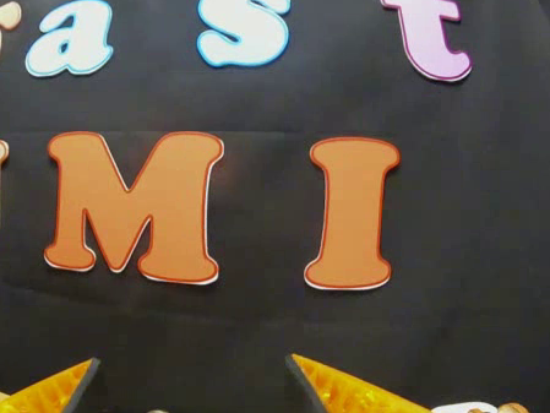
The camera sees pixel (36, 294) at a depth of 69.8 centimetres.
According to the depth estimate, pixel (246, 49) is 70.2 centimetres from the camera.
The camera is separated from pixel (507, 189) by 69.3 centimetres.
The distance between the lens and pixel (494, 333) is 68.3 centimetres.
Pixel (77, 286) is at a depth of 69.5 centimetres.
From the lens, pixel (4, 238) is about 70.0 centimetres away.
